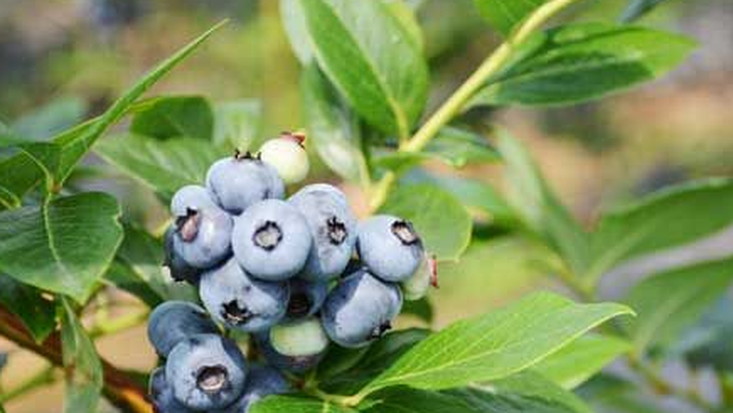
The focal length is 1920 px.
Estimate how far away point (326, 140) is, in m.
0.441
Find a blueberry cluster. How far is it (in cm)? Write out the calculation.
Location: (270, 284)
Edges: (152, 398), (351, 209)
Size in pixels = sqrt((351 - 152)**2 + (398 - 209)**2) = 274 px
Actual size ~ 5.1 cm
Depth = focal length * actual size / size in pixels = 1920 * 5.1 / 274 = 35.7 cm
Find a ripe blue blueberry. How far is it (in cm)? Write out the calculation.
Location: (326, 230)
Edges: (321, 184), (331, 278)
Size in pixels = sqrt((331 - 321)**2 + (278 - 184)**2) = 95 px
Actual size ~ 1.7 cm
Depth = focal length * actual size / size in pixels = 1920 * 1.7 / 95 = 34.4 cm
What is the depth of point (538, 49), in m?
0.437
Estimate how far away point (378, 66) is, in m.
0.428
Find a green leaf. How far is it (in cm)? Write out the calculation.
Location: (494, 343)
Edges: (363, 390), (622, 305)
Size in pixels = sqrt((622 - 363)**2 + (390 - 305)**2) = 273 px
Actual size ~ 5.0 cm
Depth = focal length * actual size / size in pixels = 1920 * 5.0 / 273 = 35.2 cm
